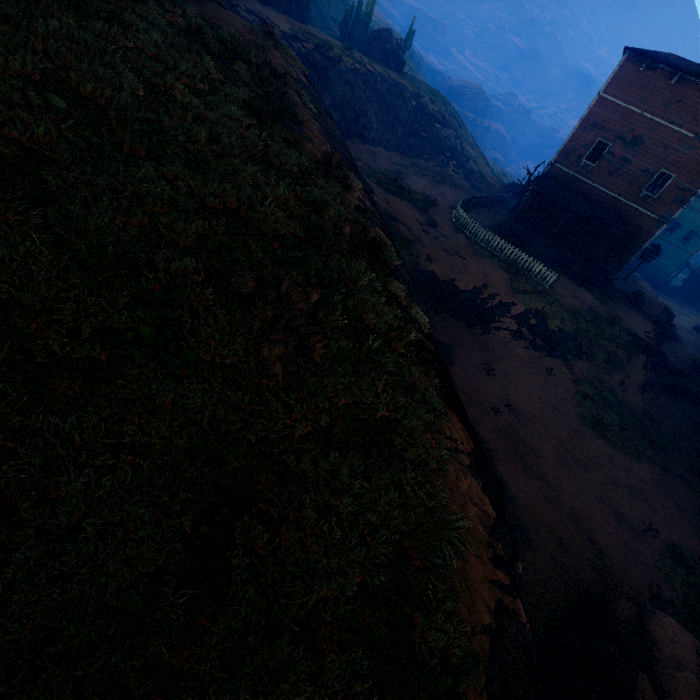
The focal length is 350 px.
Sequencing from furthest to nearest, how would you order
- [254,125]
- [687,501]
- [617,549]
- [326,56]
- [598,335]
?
[326,56] → [598,335] → [687,501] → [617,549] → [254,125]

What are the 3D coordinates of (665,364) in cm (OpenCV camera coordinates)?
(1990, 93, 2208)

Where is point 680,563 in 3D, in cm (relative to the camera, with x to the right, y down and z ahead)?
(1094, 707, 1158)

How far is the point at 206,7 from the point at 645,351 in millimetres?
28060

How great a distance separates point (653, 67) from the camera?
765 inches

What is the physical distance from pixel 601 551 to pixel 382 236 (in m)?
11.5

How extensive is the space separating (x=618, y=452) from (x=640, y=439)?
226 centimetres

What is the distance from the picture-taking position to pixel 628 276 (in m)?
29.2

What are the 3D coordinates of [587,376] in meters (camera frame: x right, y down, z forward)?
(12.72, 1.43, 18.72)

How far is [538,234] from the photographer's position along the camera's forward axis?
82.1ft

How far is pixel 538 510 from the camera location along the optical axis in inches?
433

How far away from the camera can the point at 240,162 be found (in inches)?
237

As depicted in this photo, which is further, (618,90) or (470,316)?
(618,90)

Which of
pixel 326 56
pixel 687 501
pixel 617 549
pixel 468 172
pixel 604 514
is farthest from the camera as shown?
pixel 468 172

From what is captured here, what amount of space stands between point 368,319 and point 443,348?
1118 centimetres

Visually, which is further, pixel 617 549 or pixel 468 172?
pixel 468 172

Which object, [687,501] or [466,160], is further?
[466,160]

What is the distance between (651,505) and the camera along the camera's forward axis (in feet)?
43.2

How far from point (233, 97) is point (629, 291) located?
3109 cm

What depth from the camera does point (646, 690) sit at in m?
6.40

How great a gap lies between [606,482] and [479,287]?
10283 mm

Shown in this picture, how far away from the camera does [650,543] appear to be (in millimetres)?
11734

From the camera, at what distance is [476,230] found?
2480 centimetres
